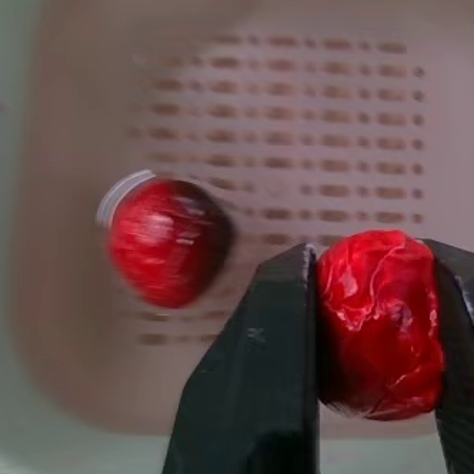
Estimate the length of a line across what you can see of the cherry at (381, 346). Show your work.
Actual size ≈ 2.7 cm
Edge pixels: (379, 230), (383, 420)
Size in pixels = √((383 - 379)² + (420 - 230)²) = 190 px
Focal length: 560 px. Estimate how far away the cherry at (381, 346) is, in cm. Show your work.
Distance from the camera = focal length · actual size / size in pixels = 560 · 2.7 / 190 = 8.0 cm
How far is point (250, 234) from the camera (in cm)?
16.0
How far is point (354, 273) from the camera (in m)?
0.080
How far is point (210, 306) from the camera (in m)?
0.156
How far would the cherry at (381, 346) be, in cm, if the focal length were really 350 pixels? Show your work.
Distance from the camera = focal length · actual size / size in pixels = 350 · 2.7 / 190 = 5.0 cm
